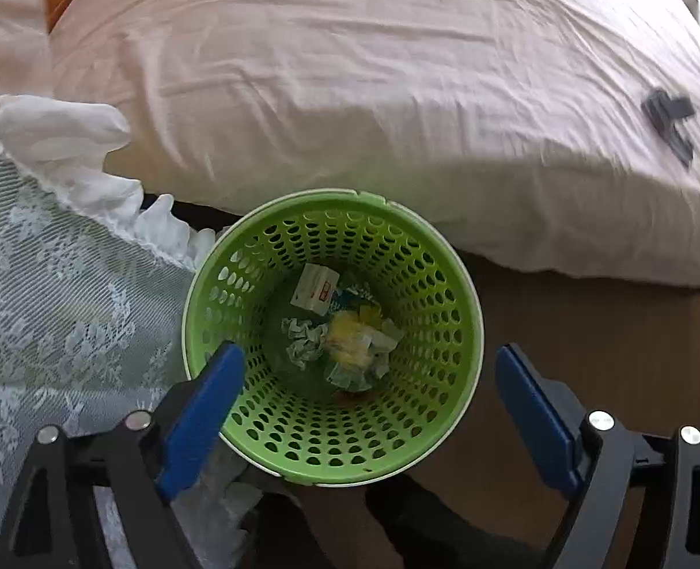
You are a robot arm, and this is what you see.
Less than 200 millimetres between the lens and pixel (214, 427)? True or false?
True.
nearer the camera? pixel (583, 60) or pixel (586, 420)
Pixel (586, 420).
Would you say pixel (545, 307) sits under 1000 millimetres away from the camera? True or false?
True.
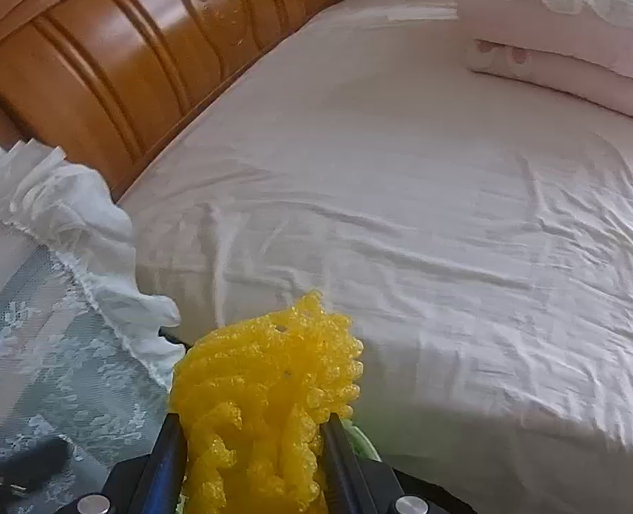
Less than 2100 millimetres between the lens and pixel (259, 73)? True or false?
True.
nearer the camera? pixel (57, 347) or pixel (585, 365)
Pixel (57, 347).
Would you say pixel (580, 374) sits under 370 millimetres away from the camera? True or false?
False.
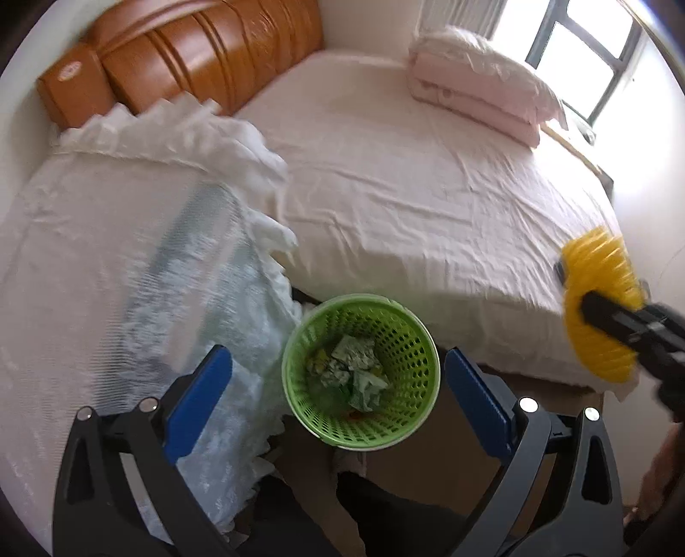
Less than 480 millimetres between the lens and pixel (550, 208)? True or false?
False.
nearer the camera? pixel (546, 246) or pixel (207, 141)
Pixel (207, 141).
Would you say pixel (282, 79) sits under 400 millimetres away from the camera? True or false?
False.
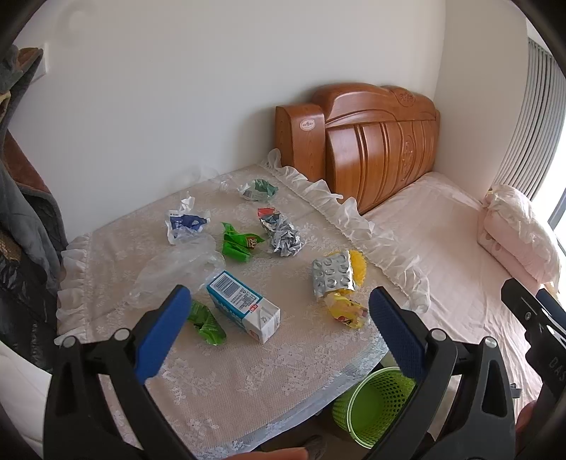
Less than 200 millimetres between the lens and pixel (409, 272)? True or false?
False.
nearer the camera? pixel (420, 241) or pixel (231, 240)
Pixel (231, 240).
Would you say pixel (298, 259) sits under 300 millimetres away from the camera? True or false?
False.
